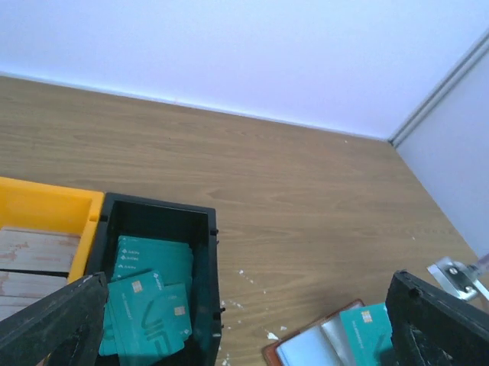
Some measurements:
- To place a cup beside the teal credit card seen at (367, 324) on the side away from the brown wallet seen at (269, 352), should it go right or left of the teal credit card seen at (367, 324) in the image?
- Right.
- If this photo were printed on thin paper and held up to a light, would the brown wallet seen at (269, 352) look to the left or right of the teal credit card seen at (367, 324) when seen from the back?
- Right.
